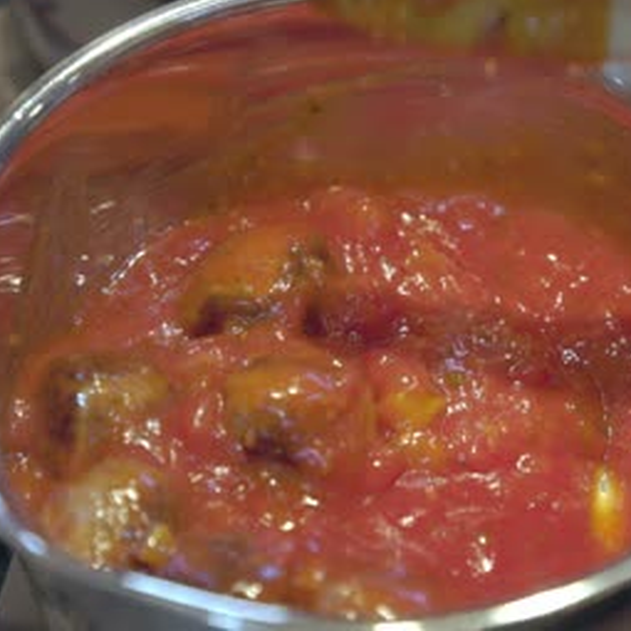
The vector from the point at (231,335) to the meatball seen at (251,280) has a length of 1.3 cm.
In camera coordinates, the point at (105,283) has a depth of 51.7 cm.
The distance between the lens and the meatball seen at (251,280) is 49.2 cm.
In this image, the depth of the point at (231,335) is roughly 49.2 cm.
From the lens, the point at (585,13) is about 42.3 cm away.
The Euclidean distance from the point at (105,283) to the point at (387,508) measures 9.7 cm.
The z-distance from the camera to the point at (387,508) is 46.5 cm.
